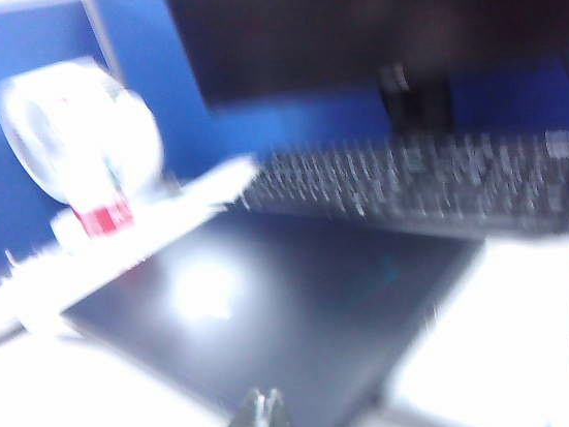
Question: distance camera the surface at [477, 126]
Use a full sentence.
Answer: Looking through the camera, the surface at [477, 126] is about 63.6 cm away.

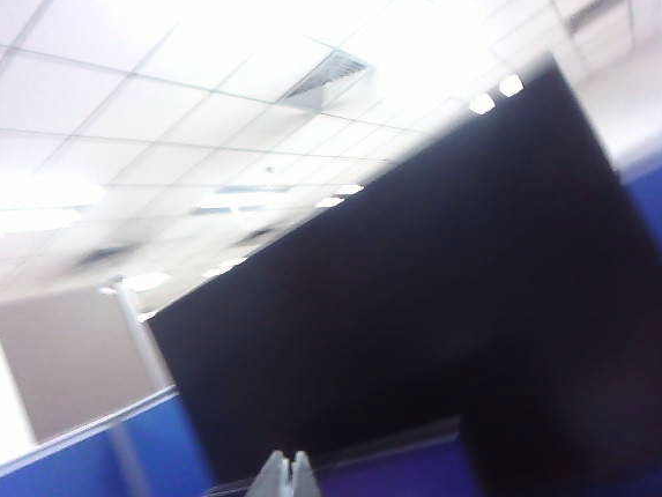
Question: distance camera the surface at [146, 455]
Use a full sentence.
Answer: Looking through the camera, the surface at [146, 455] is about 101.6 cm away.

